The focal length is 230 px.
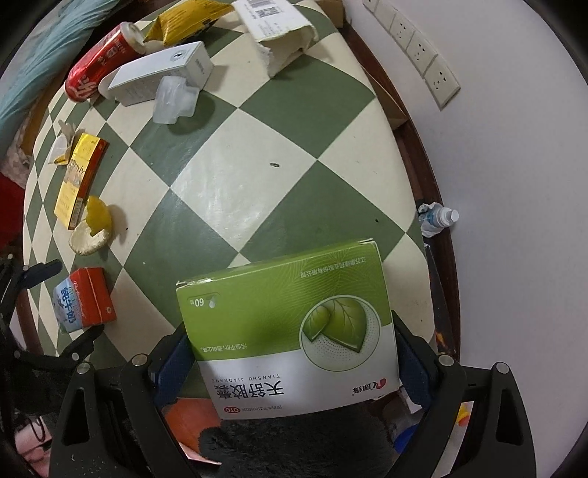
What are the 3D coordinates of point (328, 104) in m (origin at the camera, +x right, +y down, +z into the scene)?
(0.024, -0.096, 0.127)

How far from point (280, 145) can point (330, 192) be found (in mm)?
42

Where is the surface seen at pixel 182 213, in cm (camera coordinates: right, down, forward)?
(-7.1, -2.3, 13.3)

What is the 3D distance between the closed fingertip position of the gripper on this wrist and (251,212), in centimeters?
6.3

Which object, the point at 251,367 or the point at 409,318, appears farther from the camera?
the point at 409,318

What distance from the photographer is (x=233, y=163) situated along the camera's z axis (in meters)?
0.131

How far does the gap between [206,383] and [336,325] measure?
6.6 cm

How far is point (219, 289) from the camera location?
0.087m

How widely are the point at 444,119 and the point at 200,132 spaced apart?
1.585 ft

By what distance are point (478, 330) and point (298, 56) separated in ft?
2.066

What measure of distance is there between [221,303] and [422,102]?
1.933 feet

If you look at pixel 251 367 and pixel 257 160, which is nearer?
pixel 251 367

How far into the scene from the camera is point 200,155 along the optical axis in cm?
13.3

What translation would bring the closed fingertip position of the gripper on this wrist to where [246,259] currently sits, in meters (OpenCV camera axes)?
(-0.028, -0.031, 0.000)

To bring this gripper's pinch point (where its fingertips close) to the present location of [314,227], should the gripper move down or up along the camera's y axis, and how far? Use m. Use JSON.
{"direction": "up", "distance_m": 0.049}

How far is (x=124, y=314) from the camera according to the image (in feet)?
0.447

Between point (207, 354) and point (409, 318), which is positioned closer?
point (207, 354)

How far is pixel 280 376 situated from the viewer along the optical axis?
0.280ft

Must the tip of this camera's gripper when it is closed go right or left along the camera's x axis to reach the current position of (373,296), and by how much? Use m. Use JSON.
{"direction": "right", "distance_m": 0.031}

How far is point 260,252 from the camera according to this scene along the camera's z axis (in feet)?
0.423

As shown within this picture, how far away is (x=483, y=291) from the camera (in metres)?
0.368

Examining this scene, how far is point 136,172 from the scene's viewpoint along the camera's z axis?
0.450 feet

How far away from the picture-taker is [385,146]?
0.412 feet

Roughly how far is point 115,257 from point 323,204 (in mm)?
158

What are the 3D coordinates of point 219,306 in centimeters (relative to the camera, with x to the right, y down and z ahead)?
(-3.0, 2.3, 8.7)
